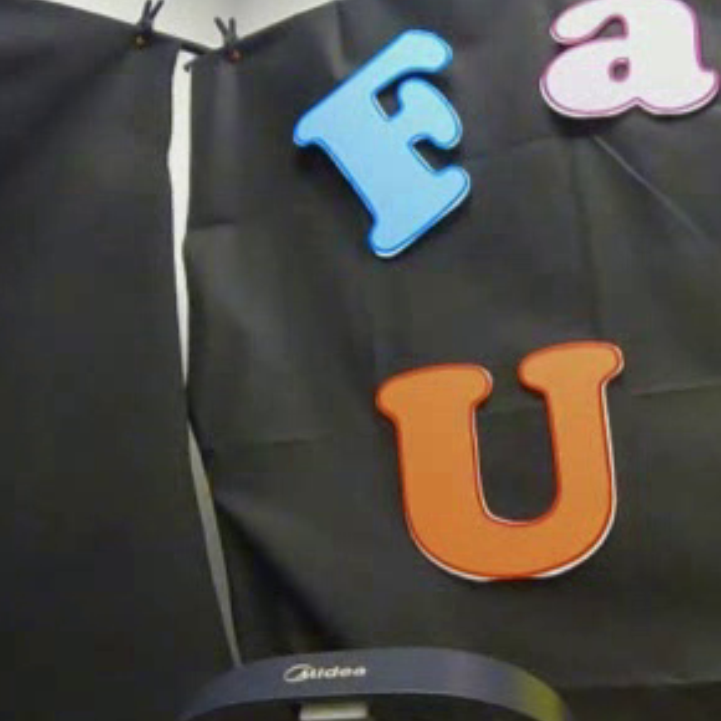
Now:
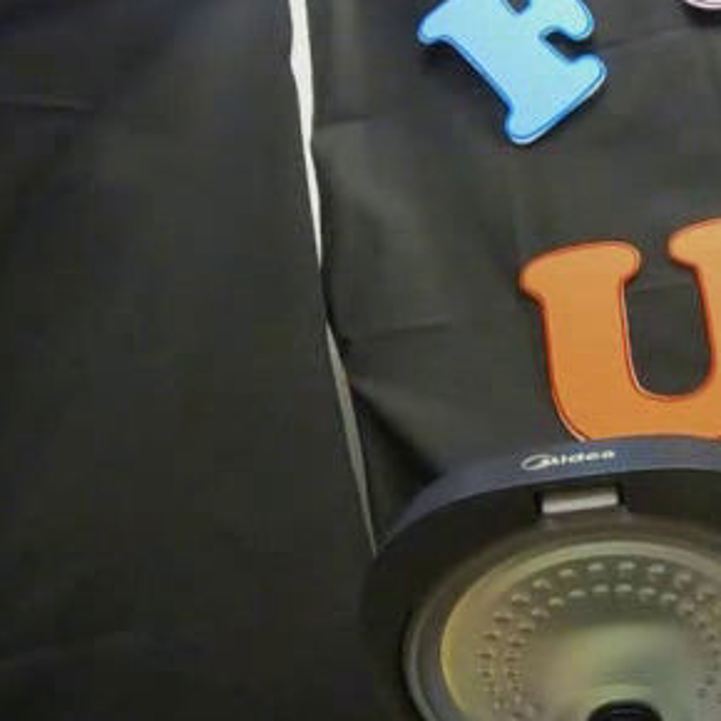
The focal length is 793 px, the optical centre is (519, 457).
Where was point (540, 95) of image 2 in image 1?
[405, 207]
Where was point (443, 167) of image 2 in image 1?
[309, 278]
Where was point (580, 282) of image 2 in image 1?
[433, 404]
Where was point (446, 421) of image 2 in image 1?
[303, 537]
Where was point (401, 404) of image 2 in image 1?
[260, 518]
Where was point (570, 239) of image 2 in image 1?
[425, 360]
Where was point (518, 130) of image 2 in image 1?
[381, 243]
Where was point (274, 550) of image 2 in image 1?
[137, 653]
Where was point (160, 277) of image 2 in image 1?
[28, 382]
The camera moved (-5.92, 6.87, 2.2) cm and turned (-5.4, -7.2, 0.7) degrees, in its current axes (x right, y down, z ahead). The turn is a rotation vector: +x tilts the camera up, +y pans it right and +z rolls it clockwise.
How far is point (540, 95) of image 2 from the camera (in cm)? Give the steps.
Match in image 1: (405, 207)
Lens distortion: too large to triangulate
Depth ≈ 91.7 cm
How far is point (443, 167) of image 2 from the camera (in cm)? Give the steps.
Match in image 1: (309, 278)
Lens distortion: too large to triangulate
Depth ≈ 98.9 cm
